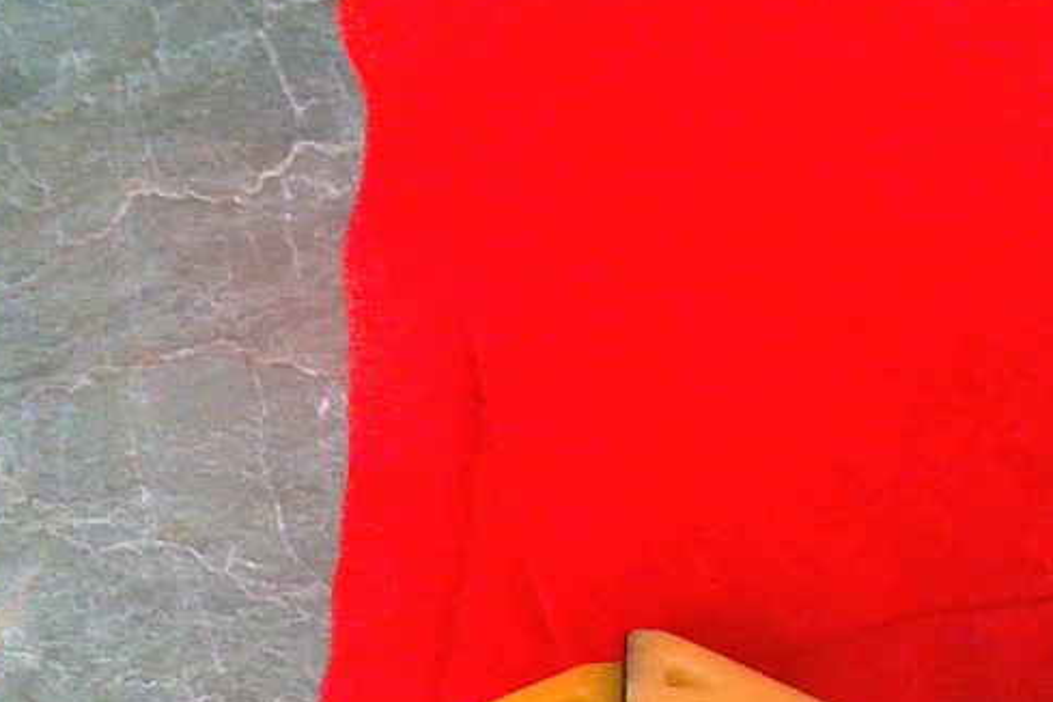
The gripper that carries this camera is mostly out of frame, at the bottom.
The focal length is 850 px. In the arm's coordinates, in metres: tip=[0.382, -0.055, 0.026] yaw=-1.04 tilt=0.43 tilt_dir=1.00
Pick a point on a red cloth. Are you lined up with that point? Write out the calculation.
Red cloth: pixel (832, 237)
Spot straight below the gripper: (641, 650)
Offset right in the picture ~ 0.023 m
Offset up in the picture ~ 0.049 m
Picture right, in the arm's axes = (cos(yaw), sin(yaw)) = (cos(-1.04), sin(-1.04)) = (0.506, -0.862)
Picture up, in the arm's axes = (-sin(yaw), cos(yaw)) = (0.862, 0.506)
Move = offset right * picture right + offset up * picture up = 0.023 * (0.506, -0.862) + 0.049 * (0.862, 0.506) = (0.054, 0.005) m
Goal = tip + move = (0.382, -0.055) + (0.054, 0.005) = (0.436, -0.050) m
Length of the move = sqrt(0.054**2 + 0.005**2) = 0.054 m
Lined up (within 0.02 m)? 0.054 >= 0.02, so no
